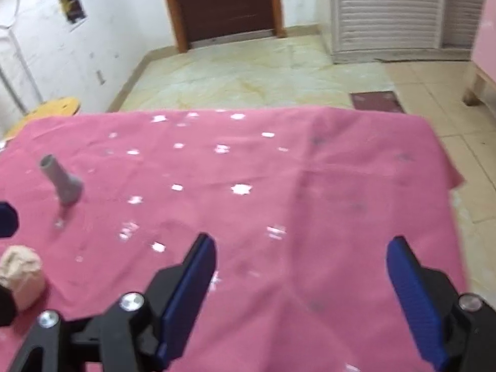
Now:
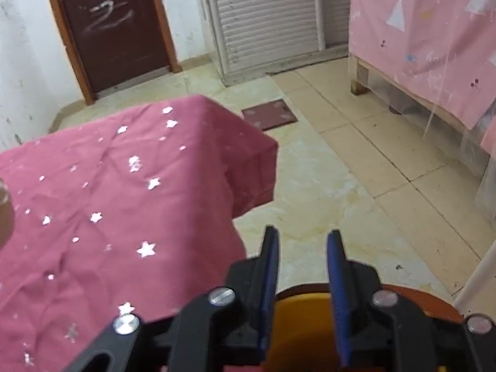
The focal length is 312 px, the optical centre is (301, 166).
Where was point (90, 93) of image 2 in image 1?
[184, 41]
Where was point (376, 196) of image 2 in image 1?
[477, 221]
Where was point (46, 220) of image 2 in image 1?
hidden
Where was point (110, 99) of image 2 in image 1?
[205, 50]
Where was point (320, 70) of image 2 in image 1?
[433, 69]
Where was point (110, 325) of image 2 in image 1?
on the gripper
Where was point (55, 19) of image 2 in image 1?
out of view
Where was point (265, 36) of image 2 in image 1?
[383, 21]
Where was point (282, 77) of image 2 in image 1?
[393, 67]
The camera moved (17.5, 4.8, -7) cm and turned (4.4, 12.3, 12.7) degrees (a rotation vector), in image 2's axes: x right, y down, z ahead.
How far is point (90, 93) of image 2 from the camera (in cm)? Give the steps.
Match in image 1: (184, 41)
Lens distortion: too large to triangulate
Estimated depth ≈ 217.3 cm
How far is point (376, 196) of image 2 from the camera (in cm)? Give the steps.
Match in image 1: (477, 221)
Lens distortion: too large to triangulate
Estimated depth ≈ 122.9 cm
